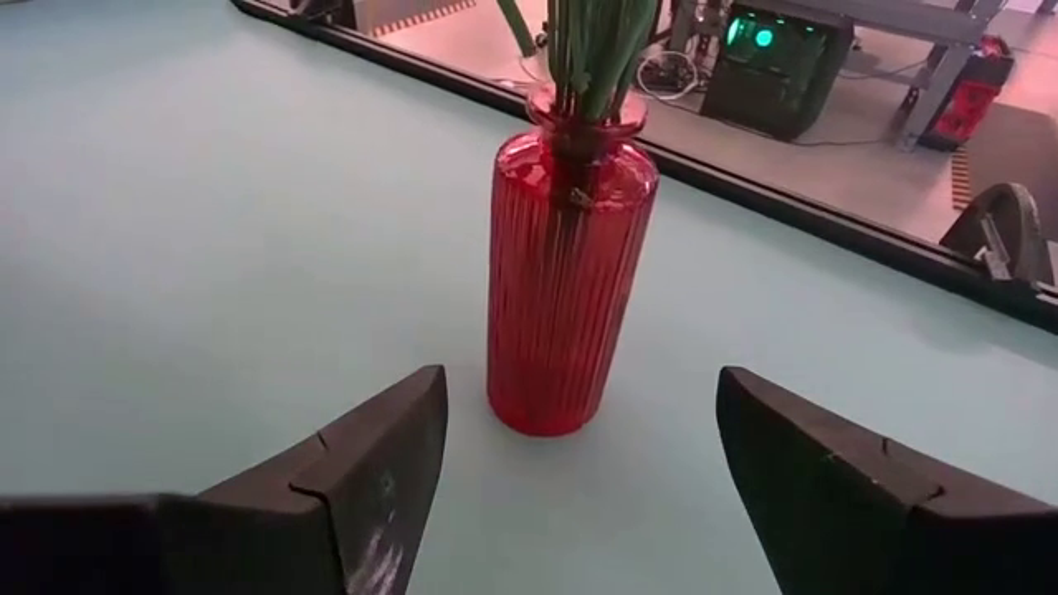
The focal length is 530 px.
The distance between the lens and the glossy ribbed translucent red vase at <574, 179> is 14.4 cm.
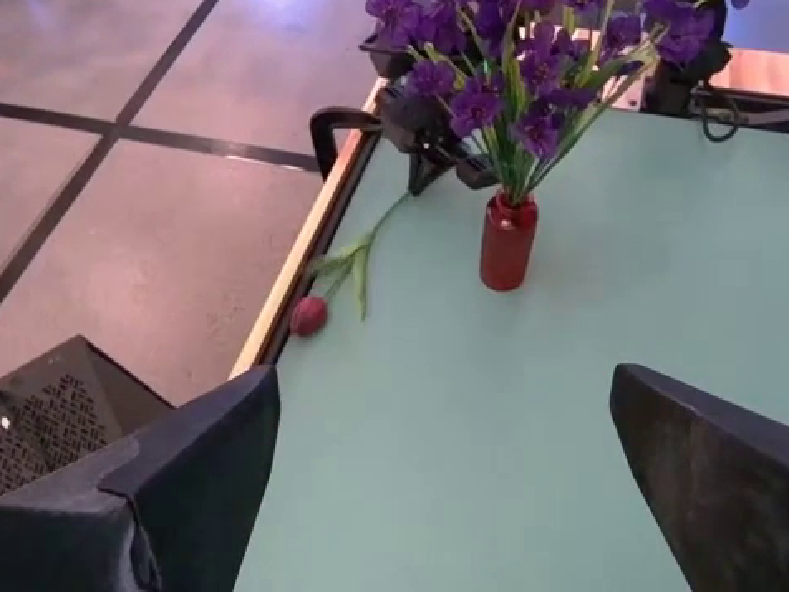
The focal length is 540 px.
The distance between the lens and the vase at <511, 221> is 51.5 cm.
